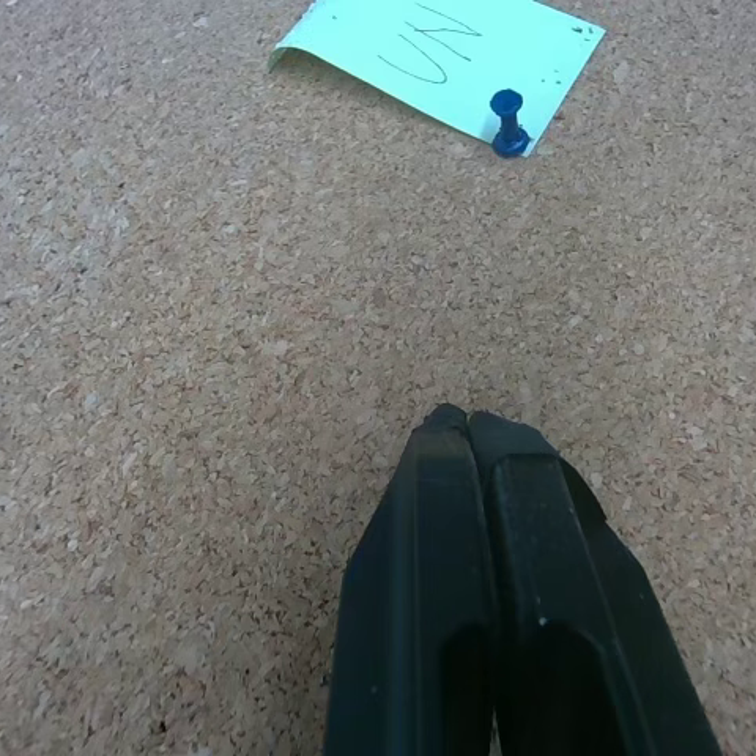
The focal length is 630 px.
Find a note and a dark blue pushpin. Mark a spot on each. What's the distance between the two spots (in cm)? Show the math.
Note: at (440, 55), depth ≈ 15.8 cm
Dark blue pushpin: at (511, 142), depth ≈ 14.0 cm
Gap in the image plane ≈ 3.3 cm
Depth gap = 15.8 − 14.0 = 1.8 cm
Distance = √(gap in the image plane² + depth gap²) = √(3.3² + 1.8²) = 3.8 cm
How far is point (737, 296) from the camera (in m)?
0.12
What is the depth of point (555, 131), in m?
0.14
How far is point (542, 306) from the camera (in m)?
0.12
